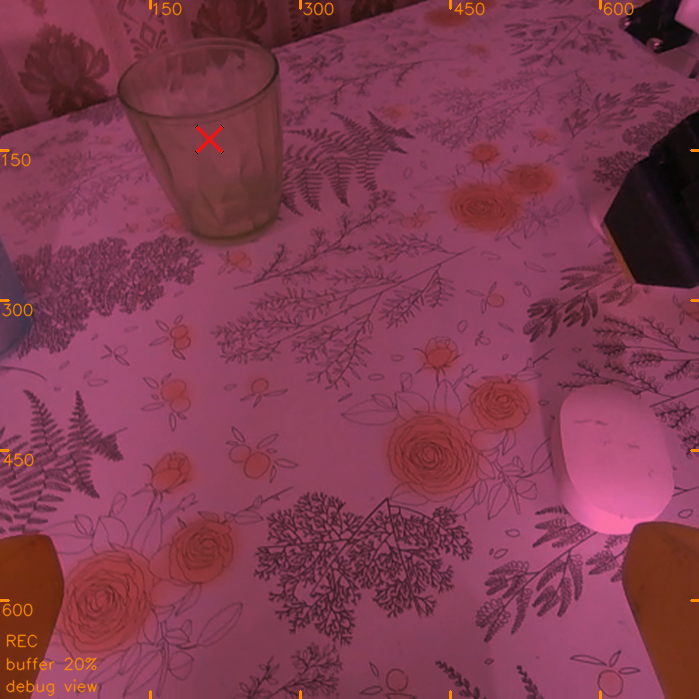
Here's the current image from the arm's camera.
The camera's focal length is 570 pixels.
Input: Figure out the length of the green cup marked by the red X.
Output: I'd put the green cup marked by the red X at 0.109 m.
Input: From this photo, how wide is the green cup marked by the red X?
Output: Looks like 0.073 m.
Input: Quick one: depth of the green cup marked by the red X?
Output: I'd estimate 0.275 m.
